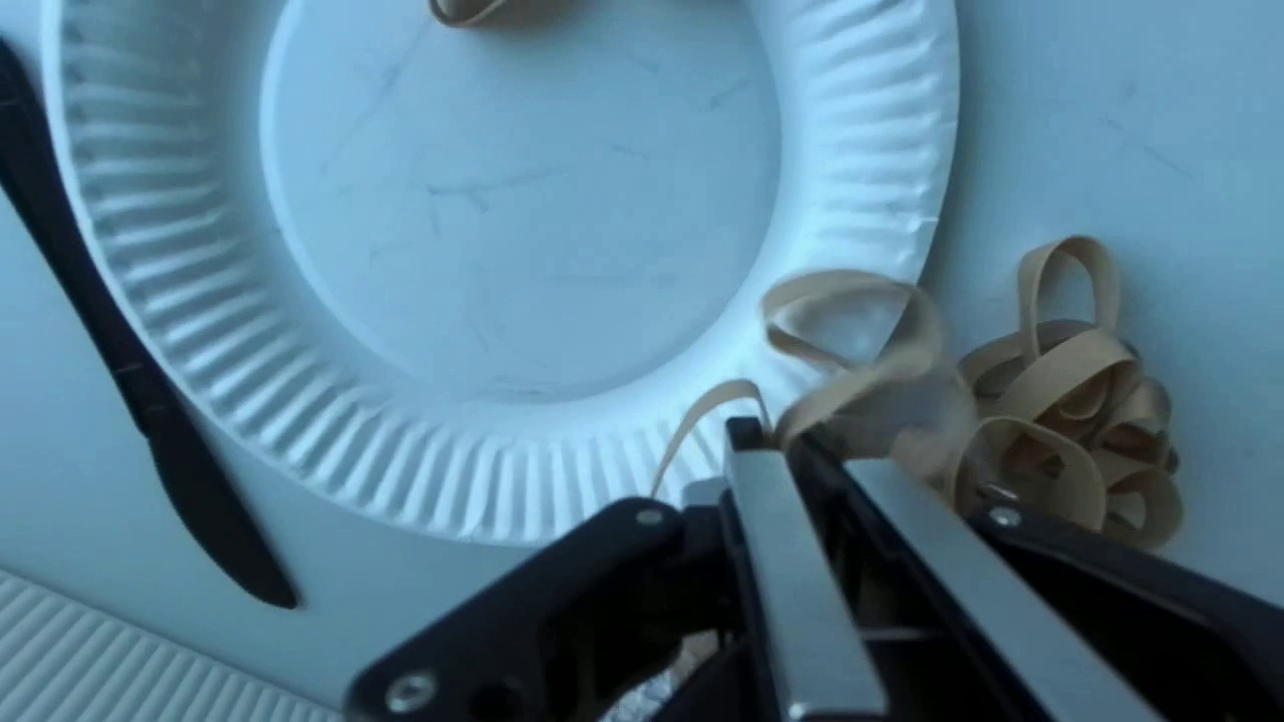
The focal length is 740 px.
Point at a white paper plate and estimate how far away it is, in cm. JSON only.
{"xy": [447, 232], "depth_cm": 21.0}
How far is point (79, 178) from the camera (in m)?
0.179
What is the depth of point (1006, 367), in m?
0.228
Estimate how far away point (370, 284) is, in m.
0.211
